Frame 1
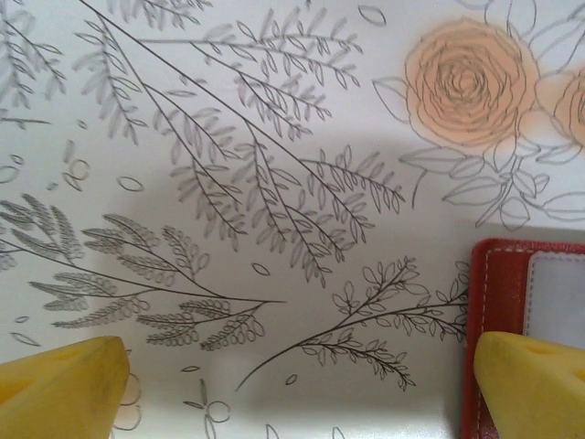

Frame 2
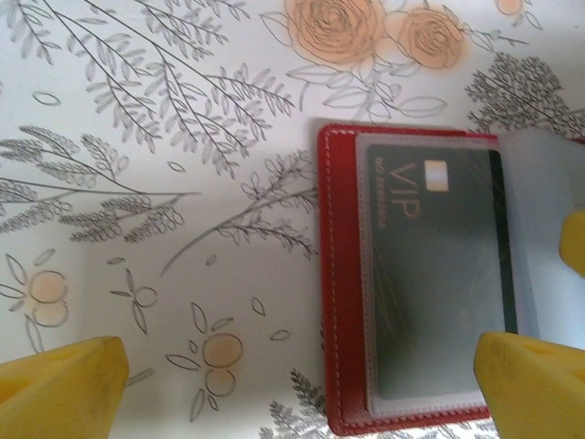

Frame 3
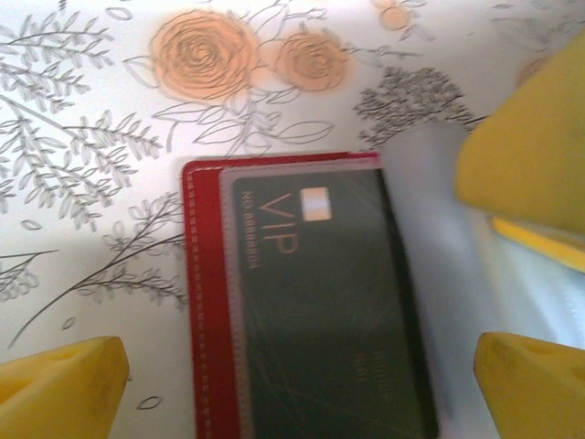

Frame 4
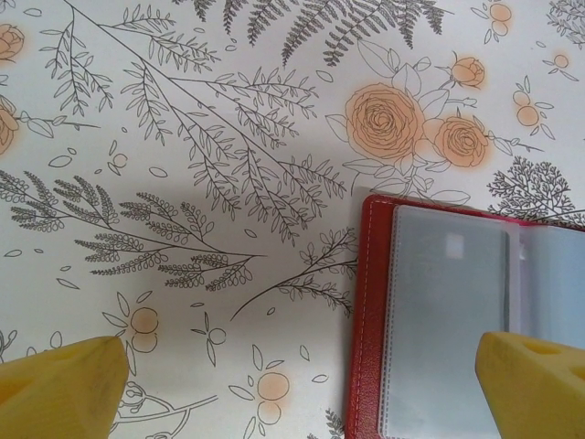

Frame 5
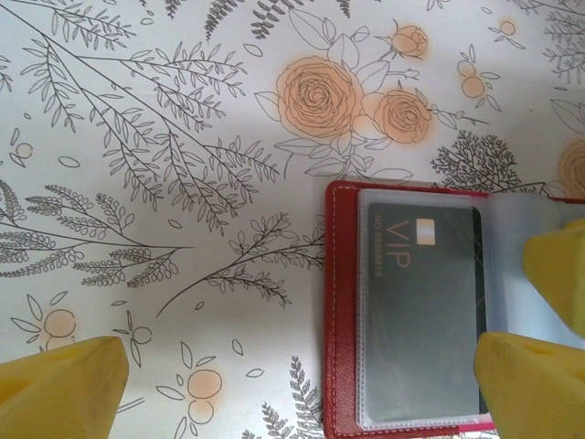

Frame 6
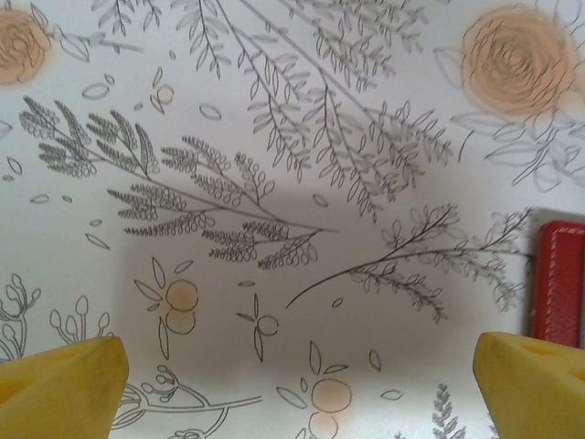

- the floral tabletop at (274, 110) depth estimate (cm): 12.0
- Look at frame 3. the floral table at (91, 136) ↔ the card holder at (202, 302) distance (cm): 7.0
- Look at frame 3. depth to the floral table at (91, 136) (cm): 12.1
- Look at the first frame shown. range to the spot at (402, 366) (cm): 10.5
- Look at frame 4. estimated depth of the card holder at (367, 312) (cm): 14.9
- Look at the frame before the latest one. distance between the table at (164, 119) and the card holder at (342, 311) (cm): 10.7
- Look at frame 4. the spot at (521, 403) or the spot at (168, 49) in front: spot at (521, 403)
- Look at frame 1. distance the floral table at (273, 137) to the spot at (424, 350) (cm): 7.8
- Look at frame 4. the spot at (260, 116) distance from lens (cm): 16.4
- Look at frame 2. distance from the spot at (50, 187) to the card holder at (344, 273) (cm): 10.0
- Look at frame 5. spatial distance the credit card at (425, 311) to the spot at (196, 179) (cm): 10.8
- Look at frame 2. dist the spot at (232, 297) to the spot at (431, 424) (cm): 7.8
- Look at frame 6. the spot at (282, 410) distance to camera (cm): 11.4
